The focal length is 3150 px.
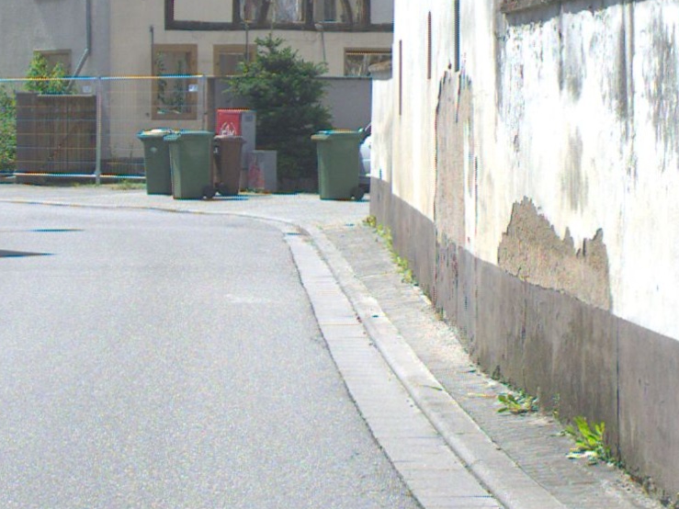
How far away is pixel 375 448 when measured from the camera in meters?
14.3

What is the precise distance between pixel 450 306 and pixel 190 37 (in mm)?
38242

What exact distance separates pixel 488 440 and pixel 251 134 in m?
37.2

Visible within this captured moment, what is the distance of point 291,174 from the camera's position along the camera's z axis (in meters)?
52.5

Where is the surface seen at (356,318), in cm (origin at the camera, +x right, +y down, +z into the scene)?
(13, 45, 2260)

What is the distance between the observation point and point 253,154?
169ft

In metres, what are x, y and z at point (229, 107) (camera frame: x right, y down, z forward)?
(-2.14, -2.86, 61.23)

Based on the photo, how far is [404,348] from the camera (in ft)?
65.2

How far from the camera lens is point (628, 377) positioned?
13.1m

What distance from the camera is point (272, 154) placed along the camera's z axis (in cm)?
5284

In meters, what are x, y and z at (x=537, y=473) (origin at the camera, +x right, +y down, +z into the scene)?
(0.82, 0.90, 13.11)

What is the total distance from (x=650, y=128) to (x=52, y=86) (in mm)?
47221

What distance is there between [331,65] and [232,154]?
407 centimetres

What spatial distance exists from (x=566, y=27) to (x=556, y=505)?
3303mm

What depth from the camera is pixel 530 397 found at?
15496 millimetres

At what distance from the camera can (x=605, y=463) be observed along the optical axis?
13.1m

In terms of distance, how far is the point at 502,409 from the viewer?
1543 cm
